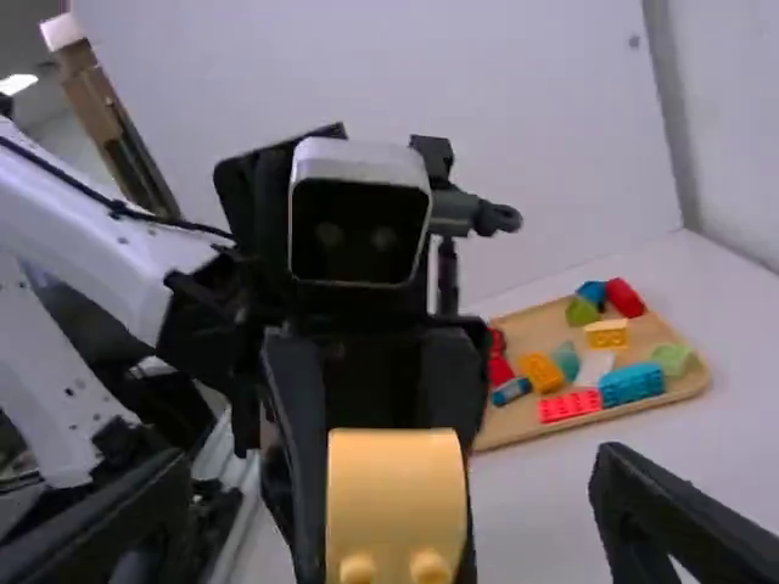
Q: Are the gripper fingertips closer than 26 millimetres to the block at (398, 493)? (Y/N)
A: Y
